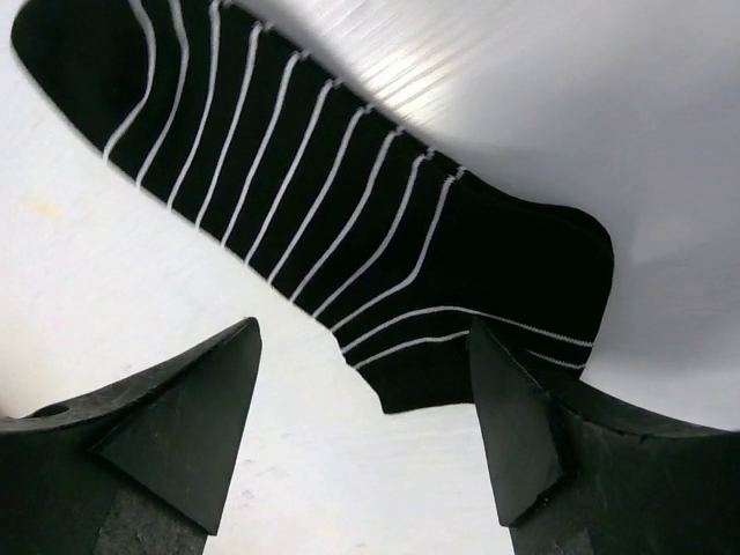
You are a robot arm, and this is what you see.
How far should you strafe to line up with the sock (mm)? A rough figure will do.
Right by 6 mm

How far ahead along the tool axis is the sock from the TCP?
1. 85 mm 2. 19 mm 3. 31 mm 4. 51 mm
2

